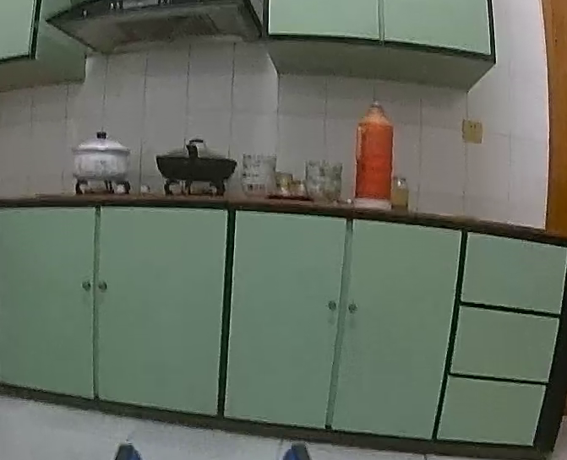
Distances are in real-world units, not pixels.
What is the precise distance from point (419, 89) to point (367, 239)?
89.9 cm

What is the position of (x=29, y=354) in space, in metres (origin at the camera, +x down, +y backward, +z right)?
(0.454, -1.787, -0.976)

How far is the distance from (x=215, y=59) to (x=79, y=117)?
700mm

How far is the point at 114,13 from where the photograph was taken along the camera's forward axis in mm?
1813

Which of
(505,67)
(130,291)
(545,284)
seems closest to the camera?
(545,284)

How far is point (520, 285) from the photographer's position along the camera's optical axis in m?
1.576

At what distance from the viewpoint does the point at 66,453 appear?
1.400 meters

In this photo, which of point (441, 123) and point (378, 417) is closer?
point (378, 417)

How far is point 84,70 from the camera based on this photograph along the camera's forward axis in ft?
7.508

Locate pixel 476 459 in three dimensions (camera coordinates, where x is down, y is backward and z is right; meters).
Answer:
(0.758, -1.597, 0.697)

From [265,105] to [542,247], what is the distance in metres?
1.264

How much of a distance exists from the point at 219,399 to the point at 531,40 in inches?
81.19

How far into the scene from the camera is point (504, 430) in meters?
1.591

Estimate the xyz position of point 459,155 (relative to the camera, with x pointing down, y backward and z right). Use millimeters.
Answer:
(-340, -2142, 754)

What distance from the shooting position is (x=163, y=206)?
5.576 feet

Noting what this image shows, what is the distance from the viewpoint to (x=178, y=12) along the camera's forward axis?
1.844 metres

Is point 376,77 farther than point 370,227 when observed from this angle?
Yes

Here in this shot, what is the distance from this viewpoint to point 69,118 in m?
2.326

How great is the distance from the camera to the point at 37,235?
176.1 centimetres

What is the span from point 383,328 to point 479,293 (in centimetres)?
34.0

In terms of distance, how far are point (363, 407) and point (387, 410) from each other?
82 mm

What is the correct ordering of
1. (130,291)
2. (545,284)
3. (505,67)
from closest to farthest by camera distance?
(545,284), (130,291), (505,67)

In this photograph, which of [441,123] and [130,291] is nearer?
[130,291]
